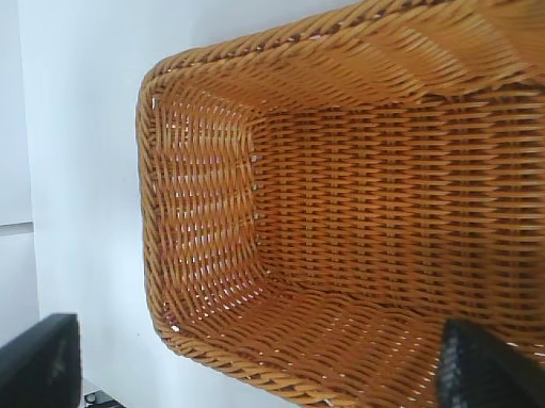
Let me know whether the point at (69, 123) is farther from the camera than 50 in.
No
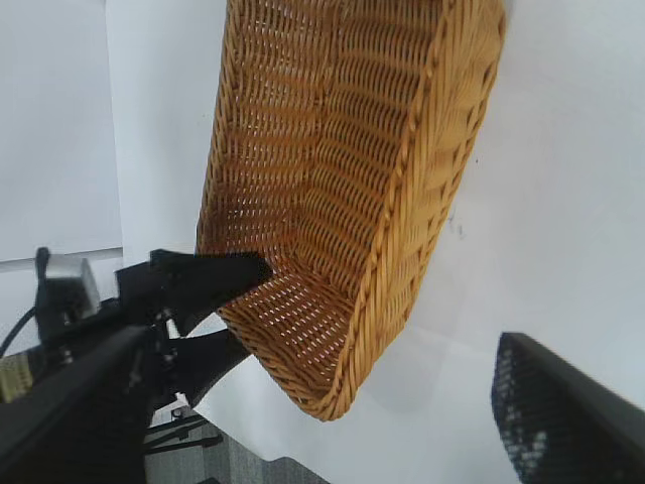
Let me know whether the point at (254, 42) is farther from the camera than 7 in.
Yes
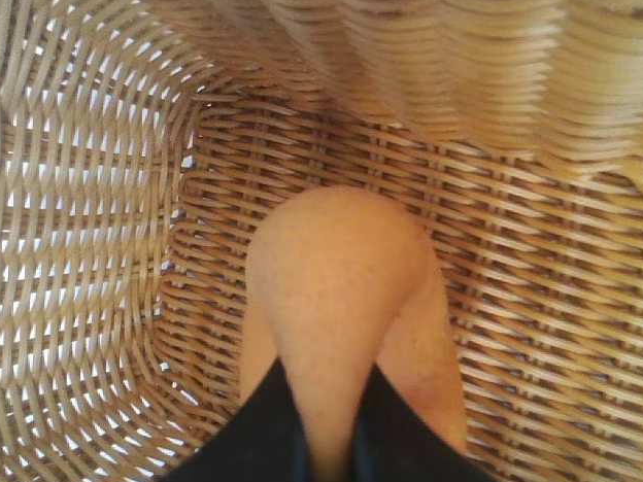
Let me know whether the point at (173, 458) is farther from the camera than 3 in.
Yes
